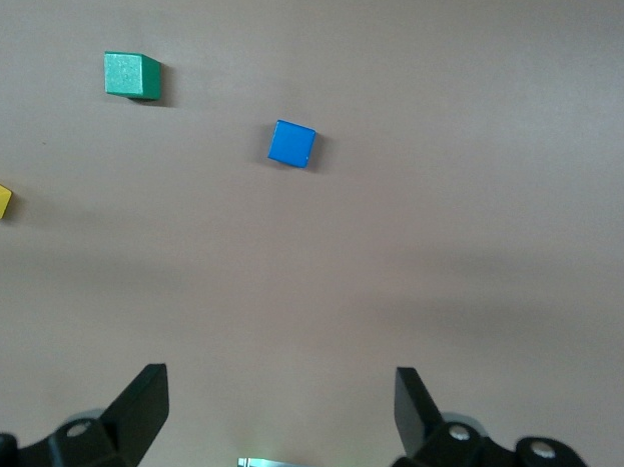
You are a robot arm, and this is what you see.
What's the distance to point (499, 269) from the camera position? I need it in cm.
About 55.8 centimetres from the camera.
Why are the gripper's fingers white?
The gripper's fingers are actually black, not white.
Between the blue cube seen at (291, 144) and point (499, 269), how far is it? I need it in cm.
Roughly 34.6 centimetres in a straight line.
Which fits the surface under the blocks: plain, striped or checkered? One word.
Plain
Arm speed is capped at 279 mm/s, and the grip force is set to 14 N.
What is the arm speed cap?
279 mm/s
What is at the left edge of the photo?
It is a yellow block, partly cut off by the edge.
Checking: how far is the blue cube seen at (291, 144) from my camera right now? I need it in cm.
Maybe 48.9 centimetres.
